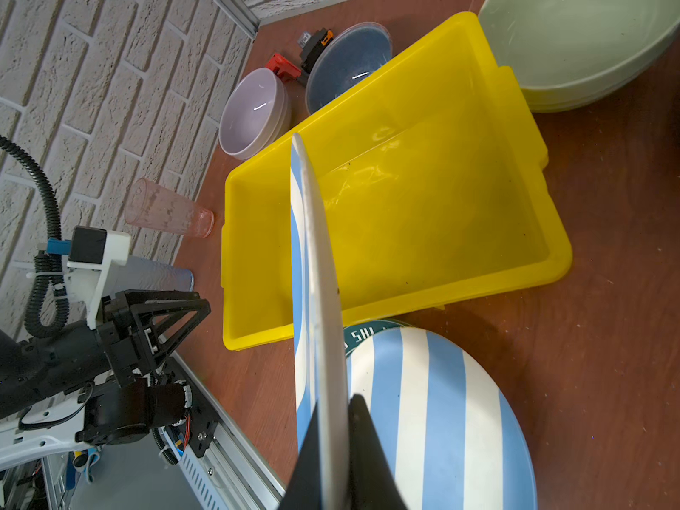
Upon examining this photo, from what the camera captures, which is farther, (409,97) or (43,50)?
(43,50)

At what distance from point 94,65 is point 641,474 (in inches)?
36.37

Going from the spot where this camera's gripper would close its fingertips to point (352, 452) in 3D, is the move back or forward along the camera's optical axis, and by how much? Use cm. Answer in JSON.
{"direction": "back", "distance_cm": 2.5}

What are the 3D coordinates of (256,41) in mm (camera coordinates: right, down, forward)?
(-206, -493, 692)

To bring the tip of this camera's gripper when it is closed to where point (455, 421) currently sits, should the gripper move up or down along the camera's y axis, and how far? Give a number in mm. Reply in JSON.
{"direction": "down", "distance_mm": 93}

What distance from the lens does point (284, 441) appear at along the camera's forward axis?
402 mm

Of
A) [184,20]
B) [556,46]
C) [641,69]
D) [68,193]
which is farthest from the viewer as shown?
[184,20]

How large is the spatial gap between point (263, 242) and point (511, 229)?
1.096 ft

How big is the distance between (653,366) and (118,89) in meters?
0.886

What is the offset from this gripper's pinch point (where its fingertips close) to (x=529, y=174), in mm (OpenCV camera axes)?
(139, -104, 112)

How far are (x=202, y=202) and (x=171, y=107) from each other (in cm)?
22.4

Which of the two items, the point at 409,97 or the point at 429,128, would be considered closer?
the point at 409,97

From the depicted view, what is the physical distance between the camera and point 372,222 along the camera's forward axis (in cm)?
38.3

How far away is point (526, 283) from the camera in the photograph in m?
0.195

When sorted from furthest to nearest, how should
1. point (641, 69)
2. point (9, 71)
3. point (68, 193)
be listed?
1. point (68, 193)
2. point (9, 71)
3. point (641, 69)

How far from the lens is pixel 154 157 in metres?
0.669

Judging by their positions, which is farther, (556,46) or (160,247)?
(160,247)

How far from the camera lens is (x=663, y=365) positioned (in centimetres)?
22.0

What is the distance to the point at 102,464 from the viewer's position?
66.4cm

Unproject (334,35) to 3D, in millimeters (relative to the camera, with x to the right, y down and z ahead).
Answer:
(-10, -382, 521)

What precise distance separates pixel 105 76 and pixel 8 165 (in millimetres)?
229

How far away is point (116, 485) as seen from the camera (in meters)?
0.611

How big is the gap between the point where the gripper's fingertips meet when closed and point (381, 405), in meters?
0.244

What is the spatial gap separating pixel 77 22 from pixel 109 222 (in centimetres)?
35.6

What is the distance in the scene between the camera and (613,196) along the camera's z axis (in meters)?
0.255

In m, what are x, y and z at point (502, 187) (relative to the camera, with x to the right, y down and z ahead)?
(0.173, -0.068, 0.304)

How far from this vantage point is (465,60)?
295 mm
